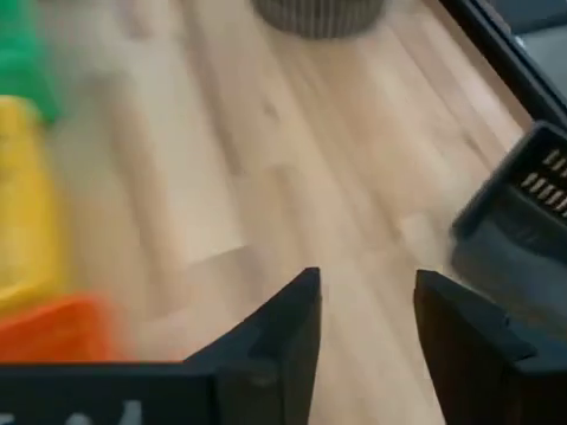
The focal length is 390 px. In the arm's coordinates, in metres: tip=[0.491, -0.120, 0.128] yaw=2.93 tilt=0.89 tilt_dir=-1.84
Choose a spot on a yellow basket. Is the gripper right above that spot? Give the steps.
Yellow basket: at (0, 217)
Spot straight below the gripper: (341, 362)
Error right in the image ≈ -0.213 m
Error up in the image ≈ 0.079 m
Image right, in the arm's axes = (cos(yaw), sin(yaw)) = (cos(2.93), sin(2.93)) = (-0.978, 0.210)
Image up, in the arm's axes = (-sin(yaw), cos(yaw)) = (-0.210, -0.978)
Move = error right × image right + error up × image up = -0.213 × (-0.978, 0.210) + 0.079 × (-0.210, -0.978) = (0.192, -0.122) m
New position = tip + move = (0.491, -0.120) + (0.192, -0.122) = (0.683, -0.242) m
Length of the move = √(0.192² + (-0.122)²) = 0.227 m
Lined up (within 0.02 m)? 0.227 ≥ 0.02, so no
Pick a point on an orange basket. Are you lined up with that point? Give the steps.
Orange basket: at (56, 333)
Spot straight below the gripper: (341, 362)
Error right in the image ≈ -0.130 m
Error up in the image ≈ 0.001 m
Image right, in the arm's axes = (cos(yaw), sin(yaw)) = (cos(2.93), sin(2.93)) = (-0.978, 0.210)
Image up, in the arm's axes = (-sin(yaw), cos(yaw)) = (-0.210, -0.978)
Move = error right × image right + error up × image up = -0.130 × (-0.978, 0.210) + 0.001 × (-0.210, -0.978) = (0.127, -0.028) m
New position = tip + move = (0.491, -0.120) + (0.127, -0.028) = (0.618, -0.148) m
Length of the move = √(0.127² + (-0.028)²) = 0.130 m
Lined up (within 0.02 m)? 0.130 ≥ 0.02, so no
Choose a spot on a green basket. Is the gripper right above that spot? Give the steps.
Green basket: at (2, 52)
Spot straight below the gripper: (341, 362)
Error right in the image ≈ -0.215 m
Error up in the image ≈ 0.167 m
Image right, in the arm's axes = (cos(yaw), sin(yaw)) = (cos(2.93), sin(2.93)) = (-0.978, 0.210)
Image up, in the arm's axes = (-sin(yaw), cos(yaw)) = (-0.210, -0.978)
Move = error right × image right + error up × image up = -0.215 × (-0.978, 0.210) + 0.167 × (-0.210, -0.978) = (0.175, -0.208) m
New position = tip + move = (0.491, -0.120) + (0.175, -0.208) = (0.666, -0.328) m
Length of the move = √(0.175² + (-0.208)²) = 0.272 m
Lined up (within 0.02 m)? 0.272 ≥ 0.02, so no
